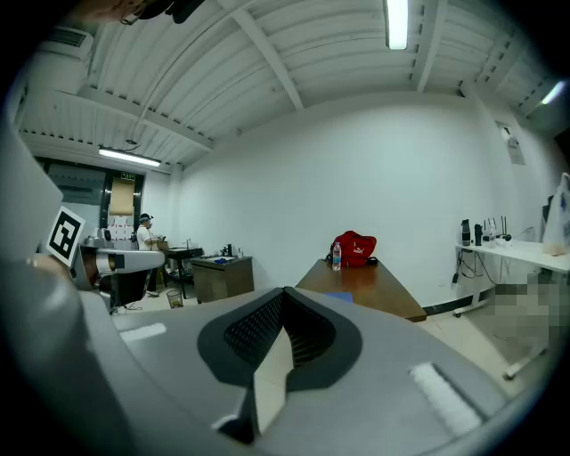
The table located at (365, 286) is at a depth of 0.63 meters.
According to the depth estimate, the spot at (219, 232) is 2.03 meters from the camera.
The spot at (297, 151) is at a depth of 1.50 meters.
